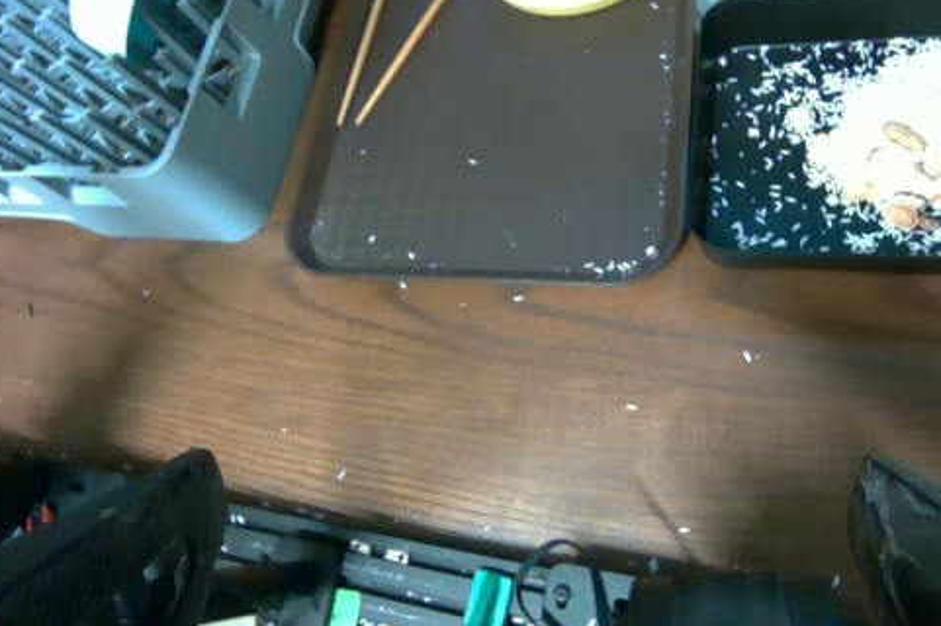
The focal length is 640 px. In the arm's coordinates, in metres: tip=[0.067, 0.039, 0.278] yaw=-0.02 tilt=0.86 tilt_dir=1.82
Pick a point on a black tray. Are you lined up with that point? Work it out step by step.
Black tray: at (765, 32)
Where the gripper would land if it went straight down: (680, 533)
Gap right in the image: about 0.084 m
Gap up in the image: about 0.318 m
Image right, in the arm's axes = (cos(yaw), sin(yaw)) = (cos(-0.02), sin(-0.02)) = (1.000, -0.020)
Image up, in the arm's axes = (-sin(yaw), cos(yaw)) = (0.020, 1.000)
Move = gap right * image right + gap up * image up = 0.084 * (1.000, -0.020) + 0.318 * (0.020, 1.000) = (0.090, 0.316) m
Goal = tip + move = (0.067, 0.039) + (0.090, 0.316) = (0.157, 0.355) m
Length of the move = sqrt(0.090^2 + 0.316^2) = 0.329 m
Lined up (within 0.02 m)? 0.329 >= 0.02, so no
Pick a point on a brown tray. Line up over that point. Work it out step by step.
Brown tray: at (531, 94)
Where the gripper would land if it went straight down: (680, 533)
Gap right in the image: about -0.086 m
Gap up in the image: about 0.308 m
Image right, in the arm's axes = (cos(yaw), sin(yaw)) = (cos(-0.02), sin(-0.02)) = (1.000, -0.020)
Image up, in the arm's axes = (-sin(yaw), cos(yaw)) = (0.020, 1.000)
Move = gap right * image right + gap up * image up = -0.086 * (1.000, -0.020) + 0.308 * (0.020, 1.000) = (-0.080, 0.310) m
Goal = tip + move = (0.067, 0.039) + (-0.080, 0.310) = (-0.013, 0.349) m
Length of the move = sqrt((-0.080)^2 + 0.310^2) = 0.320 m
Lined up before moving (within 0.02 m)? 0.320 >= 0.02, so no
